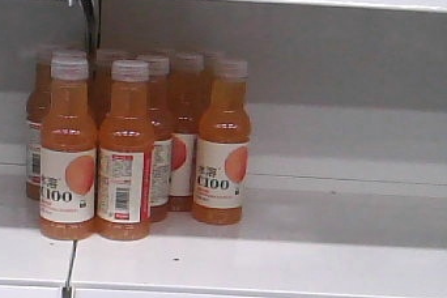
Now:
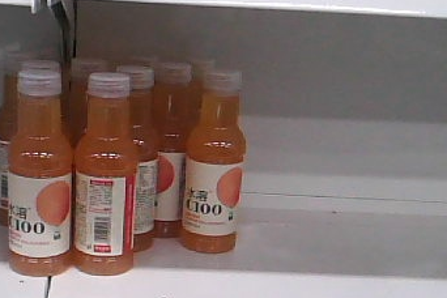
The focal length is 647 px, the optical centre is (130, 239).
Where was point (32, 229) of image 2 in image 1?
[61, 197]
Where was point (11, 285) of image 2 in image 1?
[42, 247]
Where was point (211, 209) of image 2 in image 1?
[219, 184]
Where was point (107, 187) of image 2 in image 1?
[127, 161]
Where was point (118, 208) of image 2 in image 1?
[136, 180]
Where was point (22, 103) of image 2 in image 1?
[54, 87]
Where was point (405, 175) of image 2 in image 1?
[400, 159]
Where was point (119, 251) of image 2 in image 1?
[137, 219]
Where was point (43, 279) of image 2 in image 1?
[70, 242]
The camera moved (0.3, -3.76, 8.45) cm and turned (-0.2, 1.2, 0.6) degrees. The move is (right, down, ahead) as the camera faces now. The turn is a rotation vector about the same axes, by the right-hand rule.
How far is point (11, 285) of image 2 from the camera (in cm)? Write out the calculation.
Match in image 1: (42, 247)
Lens distortion: small
Without the rotation = (42, 247) rotated by (0.2, -1.2, -0.6) degrees = (28, 246)
Parallax in y = 246 - 285 = -39 px
Pixels from centre = 246 - 239 = 7 px
Depth = (focal length * move down - pixels from centre * move ahead) / parallax = (647 * (-3.76) - 7 * 8.45) / (-39) = (-2432.72 - 59.15) / (-39) = -2491.87 / (-39) = 63.9 cm
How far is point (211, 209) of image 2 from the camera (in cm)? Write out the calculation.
Match in image 1: (219, 184)
Lens distortion: small
Without the rotation = (219, 184) rotated by (0.2, -1.2, -0.6) degrees = (205, 181)
Parallax in y = 181 - 209 = -28 px
Pixels from centre = 181 - 239 = -58 px
Depth = (focal length * move down - pixels from centre * move ahead) / parallax = (647 * (-3.76) - (-58) * 8.45) / (-28) = (-2432.72 - (-490.1)) / (-28) = -1942.62 / (-28) = 69.4 cm
